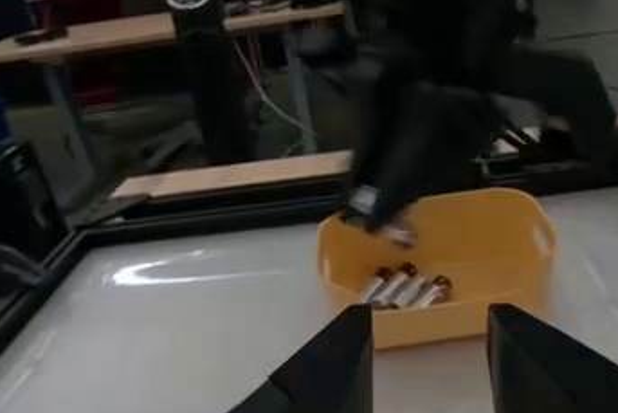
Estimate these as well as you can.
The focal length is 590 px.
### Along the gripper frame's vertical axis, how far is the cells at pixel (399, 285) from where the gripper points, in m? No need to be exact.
0.13 m down.

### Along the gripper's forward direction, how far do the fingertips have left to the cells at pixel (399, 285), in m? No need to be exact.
0.28 m.

